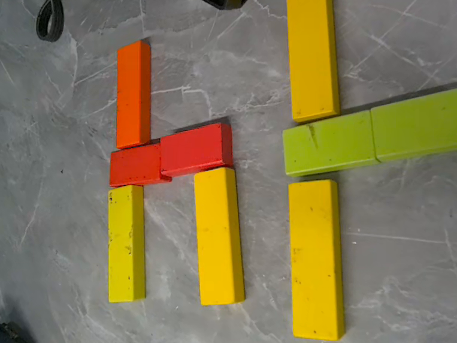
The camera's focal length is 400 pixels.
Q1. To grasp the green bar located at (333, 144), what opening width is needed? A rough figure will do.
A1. 31 mm

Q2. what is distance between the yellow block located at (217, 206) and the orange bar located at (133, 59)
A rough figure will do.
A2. 157 mm

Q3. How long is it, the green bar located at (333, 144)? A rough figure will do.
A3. 57 mm

